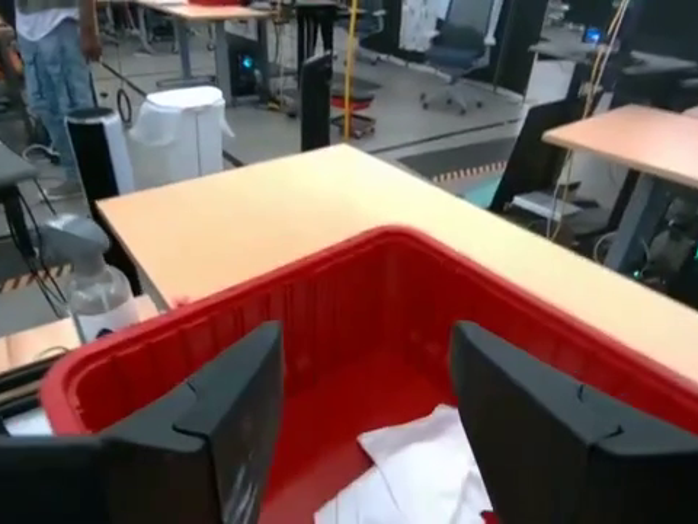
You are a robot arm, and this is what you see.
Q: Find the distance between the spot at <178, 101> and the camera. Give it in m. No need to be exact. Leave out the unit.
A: 2.6
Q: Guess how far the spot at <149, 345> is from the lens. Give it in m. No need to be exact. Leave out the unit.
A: 0.4
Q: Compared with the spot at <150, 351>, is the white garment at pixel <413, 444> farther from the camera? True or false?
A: true
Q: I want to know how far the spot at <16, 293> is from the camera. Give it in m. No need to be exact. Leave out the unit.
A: 2.1
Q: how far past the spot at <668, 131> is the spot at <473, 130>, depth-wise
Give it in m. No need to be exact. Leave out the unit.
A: 1.9
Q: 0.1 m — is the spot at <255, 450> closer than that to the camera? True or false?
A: true
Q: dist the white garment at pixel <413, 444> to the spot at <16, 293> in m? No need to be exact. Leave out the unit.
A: 2.2
